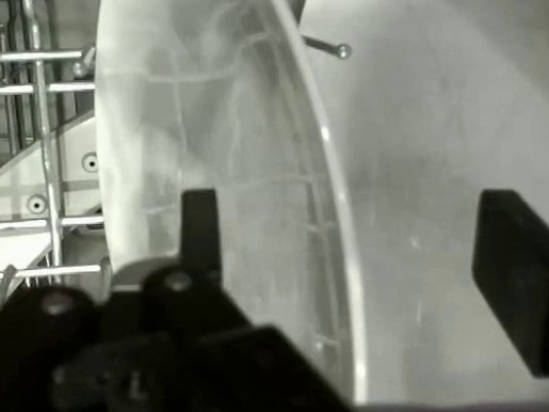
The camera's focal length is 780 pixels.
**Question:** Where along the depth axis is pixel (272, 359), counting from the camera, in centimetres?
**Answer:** Around 9.9 cm.

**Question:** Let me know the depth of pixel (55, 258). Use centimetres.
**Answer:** I'd estimate 33.1 cm.

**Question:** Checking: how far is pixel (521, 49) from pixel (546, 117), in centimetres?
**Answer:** That's roughly 2.0 cm.

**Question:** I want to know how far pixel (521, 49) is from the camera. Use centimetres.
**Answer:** It's 20.7 cm away.

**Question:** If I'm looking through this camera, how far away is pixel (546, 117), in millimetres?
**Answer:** 201 mm from the camera.

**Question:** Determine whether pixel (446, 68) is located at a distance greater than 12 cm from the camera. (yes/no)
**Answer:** yes

